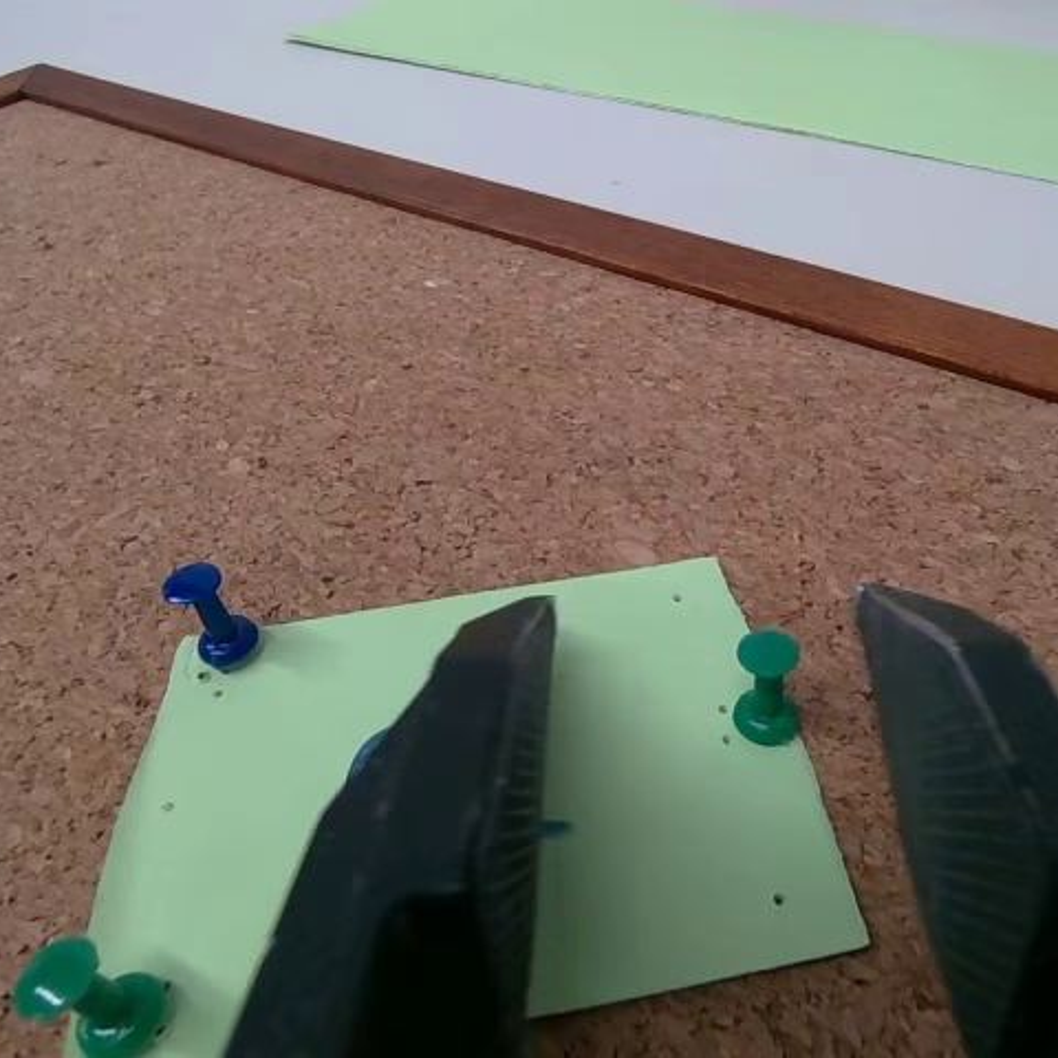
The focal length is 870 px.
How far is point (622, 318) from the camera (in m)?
0.166
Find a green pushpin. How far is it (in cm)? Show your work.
Pixel: (763, 715)
Edge pixels: (767, 631), (767, 743)
Size in pixels = 743 - 631 = 112 px
Real size ≈ 1.3 cm
Distance = focal length * real size / size in pixels = 870 * 1.3 / 112 = 10.1 cm
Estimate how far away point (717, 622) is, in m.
0.114
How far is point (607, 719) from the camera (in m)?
0.105
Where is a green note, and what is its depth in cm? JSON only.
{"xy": [1043, 115], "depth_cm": 25.8}
